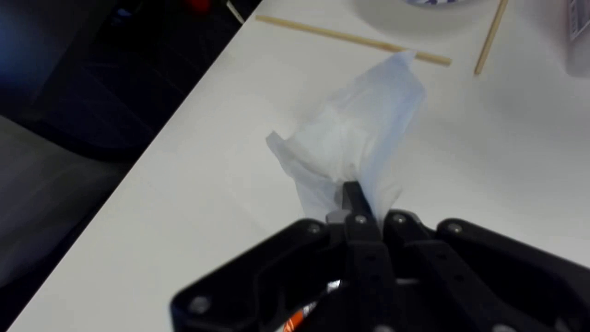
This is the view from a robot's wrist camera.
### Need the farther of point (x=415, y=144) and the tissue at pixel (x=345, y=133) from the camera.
point (x=415, y=144)

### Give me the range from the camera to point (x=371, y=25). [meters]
0.360 m

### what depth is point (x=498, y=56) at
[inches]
12.9 in

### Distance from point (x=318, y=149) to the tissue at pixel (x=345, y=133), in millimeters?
16 mm

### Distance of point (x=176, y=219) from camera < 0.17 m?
no

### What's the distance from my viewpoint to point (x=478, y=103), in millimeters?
329 mm

